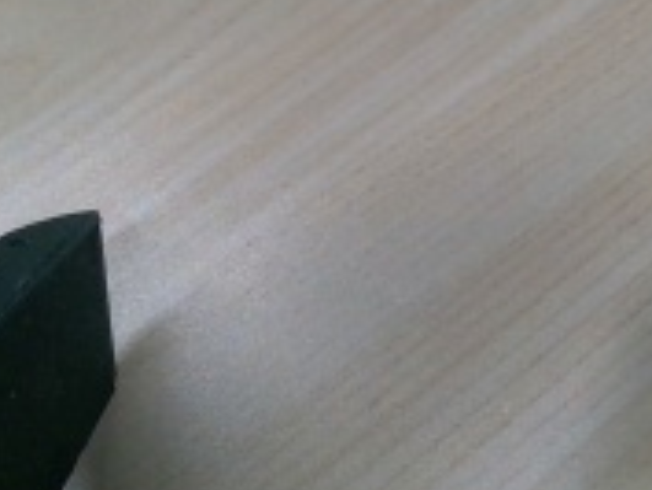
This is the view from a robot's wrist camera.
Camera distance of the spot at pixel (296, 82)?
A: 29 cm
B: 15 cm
B
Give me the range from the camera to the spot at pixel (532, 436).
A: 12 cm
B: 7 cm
A
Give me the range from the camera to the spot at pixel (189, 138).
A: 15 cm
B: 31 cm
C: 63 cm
A
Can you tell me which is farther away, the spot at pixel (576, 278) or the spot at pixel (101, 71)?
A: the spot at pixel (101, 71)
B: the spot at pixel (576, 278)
A
